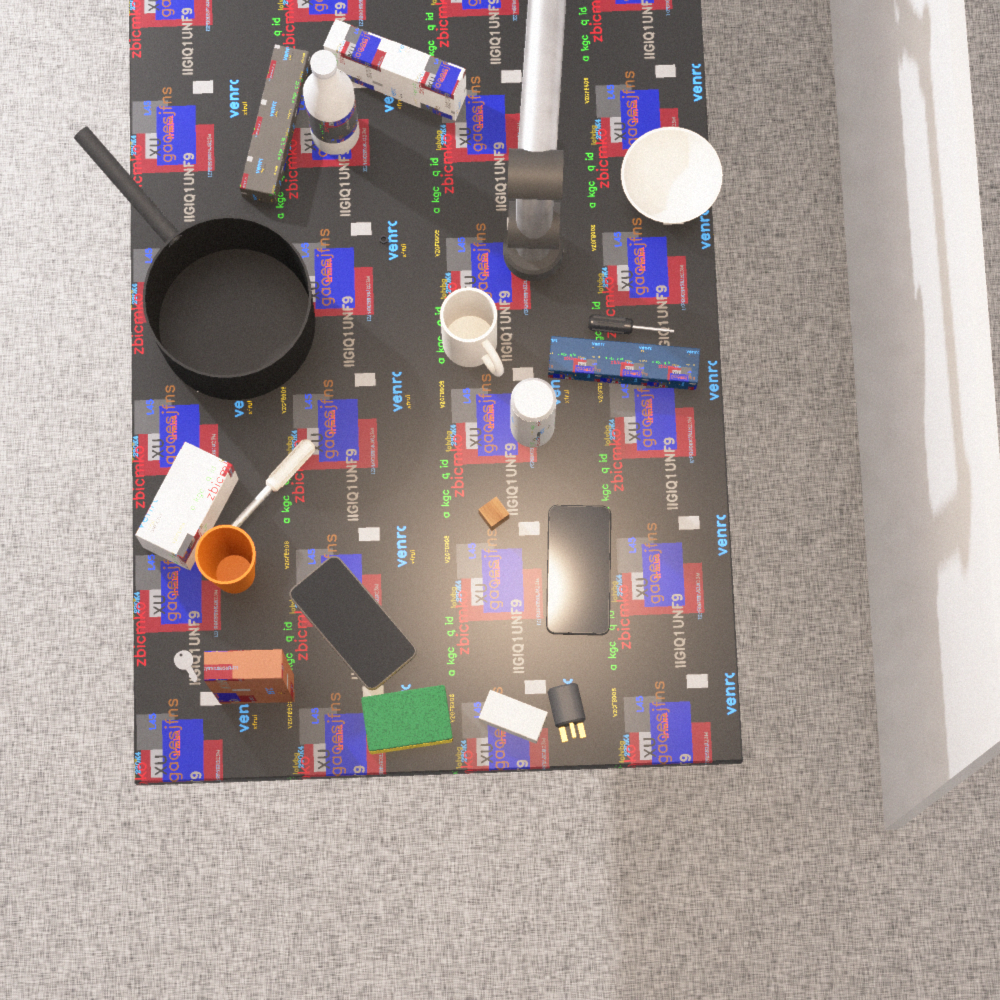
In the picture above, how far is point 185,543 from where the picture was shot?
3248 mm

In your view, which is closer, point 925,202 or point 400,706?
point 400,706

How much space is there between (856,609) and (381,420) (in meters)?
1.03

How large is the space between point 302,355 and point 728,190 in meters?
1.12

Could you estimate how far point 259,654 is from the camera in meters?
3.11

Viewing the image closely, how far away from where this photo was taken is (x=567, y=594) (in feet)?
10.83

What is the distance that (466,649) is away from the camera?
3.30 meters

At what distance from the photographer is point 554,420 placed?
3297mm

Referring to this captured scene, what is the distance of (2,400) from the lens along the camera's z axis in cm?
417.4

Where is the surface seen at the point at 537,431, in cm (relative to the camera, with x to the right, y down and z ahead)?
(4.4, -8.1, 327.0)

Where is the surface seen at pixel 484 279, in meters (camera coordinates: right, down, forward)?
(-0.019, -0.270, 3.397)

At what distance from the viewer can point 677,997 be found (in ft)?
13.05

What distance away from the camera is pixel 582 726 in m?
3.27

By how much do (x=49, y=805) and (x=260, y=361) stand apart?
3.213 feet

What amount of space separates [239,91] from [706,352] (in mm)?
668
